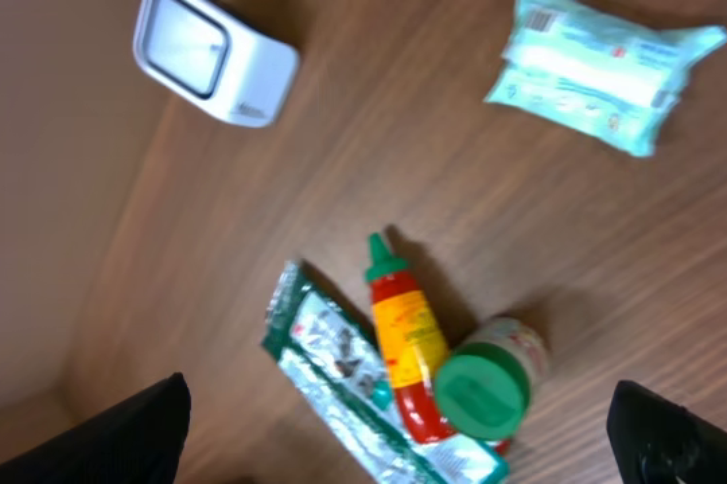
Quick one: tapping the red squeeze bottle @ <412, 343> to move it nearer the package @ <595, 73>. left or right side, as seen in the image?
=> Left
Which has fewer pixel columns between it and the image's right edge: the red squeeze bottle @ <412, 343> or the package?
=> The package
If someone viewed this photo upside down, would the package look higher than the red squeeze bottle @ <412, 343> to them?
=> No
